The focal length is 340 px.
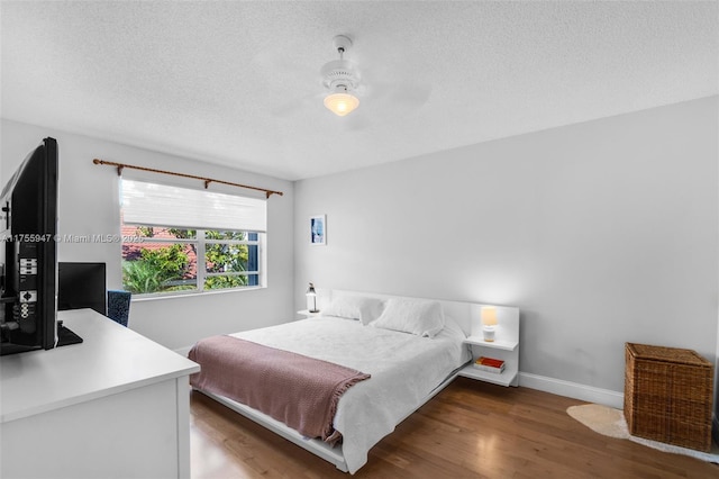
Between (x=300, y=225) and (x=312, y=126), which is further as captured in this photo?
(x=300, y=225)

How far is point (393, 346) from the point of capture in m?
3.02

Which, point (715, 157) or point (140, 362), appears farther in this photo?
point (715, 157)

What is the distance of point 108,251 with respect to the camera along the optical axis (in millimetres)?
3494

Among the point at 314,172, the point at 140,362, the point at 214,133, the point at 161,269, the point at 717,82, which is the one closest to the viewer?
the point at 140,362

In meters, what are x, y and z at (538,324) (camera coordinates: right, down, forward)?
(1.72, 0.81, 3.30)

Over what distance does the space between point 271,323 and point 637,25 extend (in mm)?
4855

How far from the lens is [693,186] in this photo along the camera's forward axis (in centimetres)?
265

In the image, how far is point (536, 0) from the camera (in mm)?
1612

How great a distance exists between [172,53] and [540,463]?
3323 mm

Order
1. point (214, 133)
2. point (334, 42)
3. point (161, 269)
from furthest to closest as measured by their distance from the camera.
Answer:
1. point (161, 269)
2. point (214, 133)
3. point (334, 42)

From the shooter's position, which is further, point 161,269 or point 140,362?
point 161,269

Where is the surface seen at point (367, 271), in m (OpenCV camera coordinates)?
(0.11, 0.42, 4.55)

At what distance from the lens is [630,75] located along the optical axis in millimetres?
2277

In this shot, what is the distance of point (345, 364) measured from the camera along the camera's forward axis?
2.53m

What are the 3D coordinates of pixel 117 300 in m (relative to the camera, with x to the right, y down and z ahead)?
(-2.04, 0.52, 2.91)

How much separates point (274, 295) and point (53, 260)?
424 cm

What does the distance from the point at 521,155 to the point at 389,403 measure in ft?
8.55

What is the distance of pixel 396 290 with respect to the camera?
4.29 meters

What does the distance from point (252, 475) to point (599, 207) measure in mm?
3346

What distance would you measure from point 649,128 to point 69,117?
482cm

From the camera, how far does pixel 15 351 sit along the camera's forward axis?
109 centimetres

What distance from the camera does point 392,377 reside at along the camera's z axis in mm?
2424
